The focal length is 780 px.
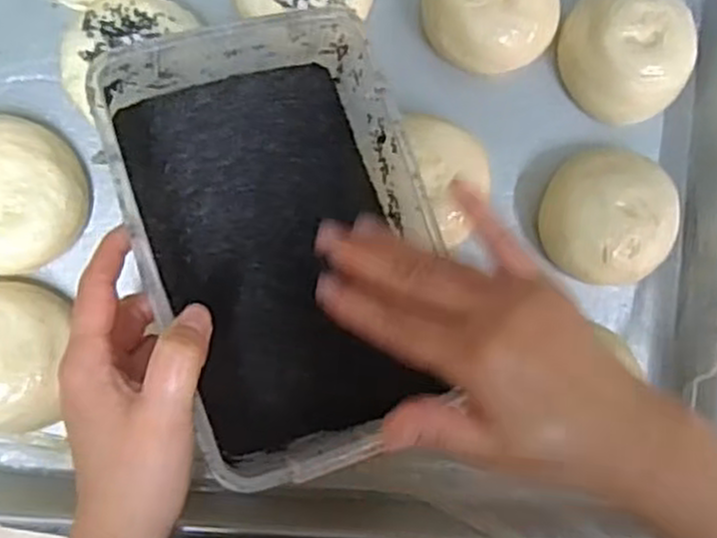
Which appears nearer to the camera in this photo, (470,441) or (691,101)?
(470,441)

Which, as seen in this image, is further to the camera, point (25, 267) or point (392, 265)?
point (25, 267)

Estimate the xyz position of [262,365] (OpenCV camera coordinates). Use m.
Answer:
(-0.049, 0.049, 0.399)

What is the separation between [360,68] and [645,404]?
0.210 metres

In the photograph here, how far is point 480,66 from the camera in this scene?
47.1 centimetres

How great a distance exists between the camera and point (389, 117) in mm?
386

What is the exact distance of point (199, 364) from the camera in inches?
13.00

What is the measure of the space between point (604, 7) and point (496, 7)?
0.070 meters

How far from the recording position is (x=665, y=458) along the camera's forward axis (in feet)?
1.060

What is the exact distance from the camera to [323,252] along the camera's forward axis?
1.179ft

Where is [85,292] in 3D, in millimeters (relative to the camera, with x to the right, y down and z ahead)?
(-124, 11, 359)

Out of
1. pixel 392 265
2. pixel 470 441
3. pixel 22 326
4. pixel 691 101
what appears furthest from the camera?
pixel 691 101

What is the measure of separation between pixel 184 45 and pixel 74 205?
0.443 feet

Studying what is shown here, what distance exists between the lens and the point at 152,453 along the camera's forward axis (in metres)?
0.325

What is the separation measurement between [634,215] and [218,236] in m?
0.245

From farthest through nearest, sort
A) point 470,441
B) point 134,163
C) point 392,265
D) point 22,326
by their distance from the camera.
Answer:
point 22,326 > point 134,163 > point 392,265 > point 470,441

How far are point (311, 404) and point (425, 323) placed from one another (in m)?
0.096

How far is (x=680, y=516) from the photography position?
0.320 meters

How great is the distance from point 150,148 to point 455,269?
167 mm

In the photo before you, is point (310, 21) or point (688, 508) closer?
point (688, 508)

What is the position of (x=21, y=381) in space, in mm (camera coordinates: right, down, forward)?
(-191, 64, 448)

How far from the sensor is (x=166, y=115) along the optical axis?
0.397 metres

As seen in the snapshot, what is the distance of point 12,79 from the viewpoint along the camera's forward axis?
0.482 meters
